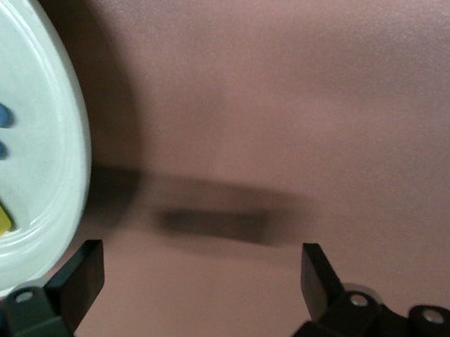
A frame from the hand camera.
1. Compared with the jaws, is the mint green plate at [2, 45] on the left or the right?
That's left.
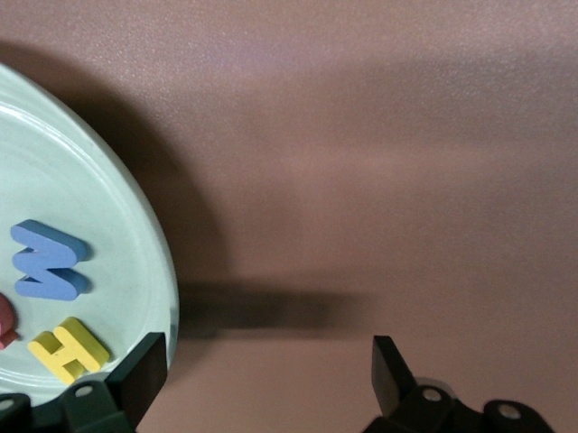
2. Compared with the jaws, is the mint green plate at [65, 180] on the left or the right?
That's left.
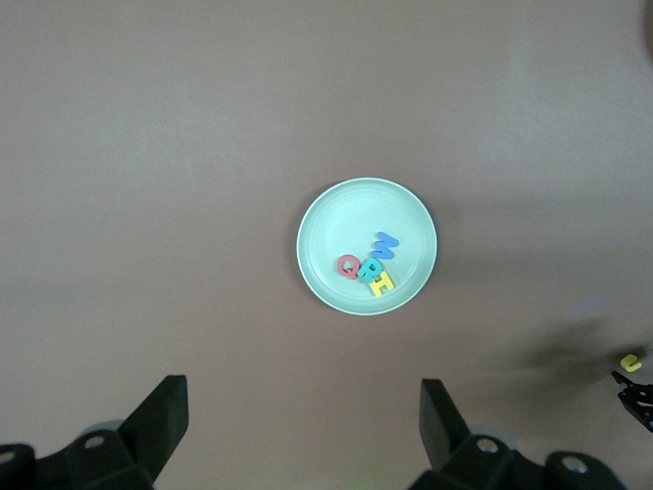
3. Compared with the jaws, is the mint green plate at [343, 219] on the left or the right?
That's right.
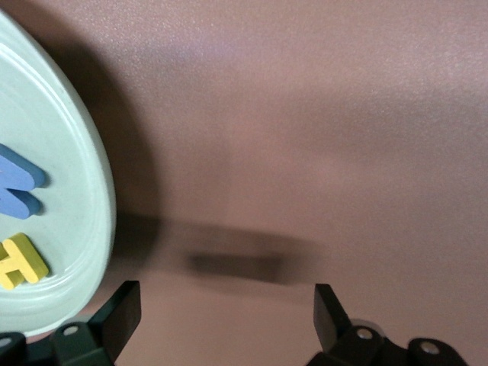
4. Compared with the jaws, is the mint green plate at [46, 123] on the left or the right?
That's left.
